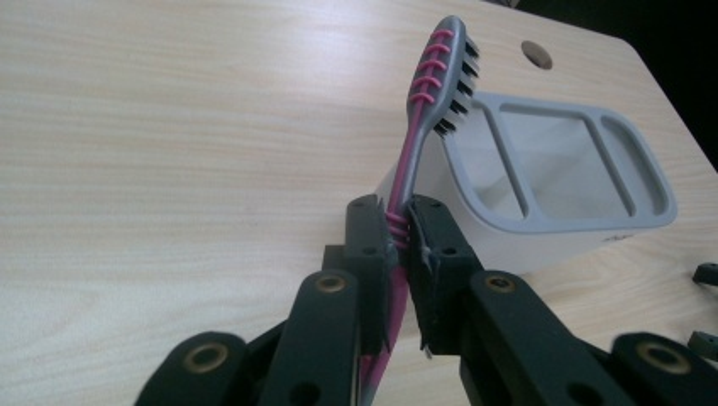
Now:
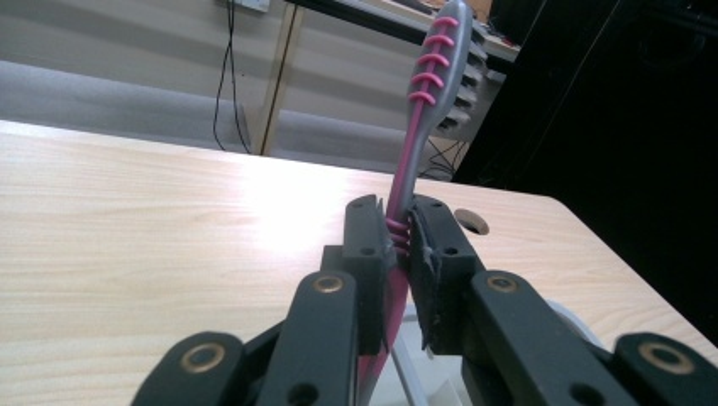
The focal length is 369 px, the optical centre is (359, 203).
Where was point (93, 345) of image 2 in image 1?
[223, 119]
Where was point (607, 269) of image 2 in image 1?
[657, 118]
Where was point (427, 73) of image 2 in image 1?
moved
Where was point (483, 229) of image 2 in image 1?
[546, 64]
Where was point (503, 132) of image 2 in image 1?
out of view
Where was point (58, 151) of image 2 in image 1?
out of view
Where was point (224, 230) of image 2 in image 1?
[307, 35]
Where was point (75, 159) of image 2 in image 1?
out of view
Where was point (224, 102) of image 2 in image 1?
out of view
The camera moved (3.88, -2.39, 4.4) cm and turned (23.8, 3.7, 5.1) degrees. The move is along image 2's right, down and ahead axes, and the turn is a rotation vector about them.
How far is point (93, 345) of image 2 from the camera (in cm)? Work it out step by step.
Same point in image 1: (223, 119)
Lens distortion: small
Corrected for the turn = (223, 119) rotated by (-23.8, -3.7, -5.1) degrees = (195, 288)
Parallax in x = 195 - 93 = 102 px
Pixels from centre = 195 - 359 = -164 px
Depth = (focal length * move right - pixels from centre * move ahead) / parallax = (369 * 3.88 - (-164) * 4.4) / 102 = (1431.72 - (-721.6)) / 102 = 2153.32 / 102 = 21.1 cm
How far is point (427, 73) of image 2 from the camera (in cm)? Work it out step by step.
Same point in image 1: it moved, so can't triangulate
Estimated depth: about 10.5 cm
